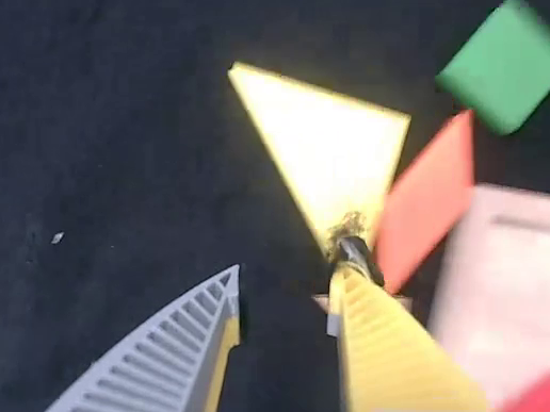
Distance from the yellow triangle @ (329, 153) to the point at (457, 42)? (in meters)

0.066 meters.

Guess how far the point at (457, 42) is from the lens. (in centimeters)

18.6 centimeters.

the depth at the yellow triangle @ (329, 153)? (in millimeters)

178 millimeters.

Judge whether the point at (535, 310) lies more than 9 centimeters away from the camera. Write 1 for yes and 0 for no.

1

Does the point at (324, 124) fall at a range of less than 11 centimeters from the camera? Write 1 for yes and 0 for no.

0

